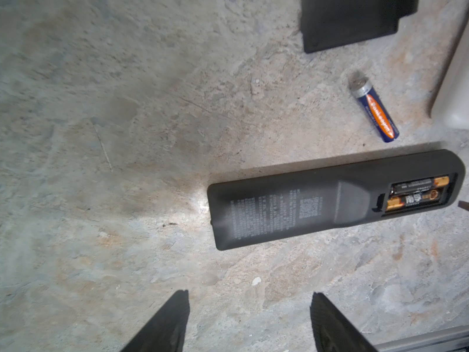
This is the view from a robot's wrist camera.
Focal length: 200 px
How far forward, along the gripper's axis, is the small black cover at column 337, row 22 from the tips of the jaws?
0.062 m in the pointing direction.
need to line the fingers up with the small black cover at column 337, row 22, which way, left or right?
Hmm, right.
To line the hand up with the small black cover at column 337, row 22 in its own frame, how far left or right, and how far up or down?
It's 0.046 m to the right and 0.113 m up.
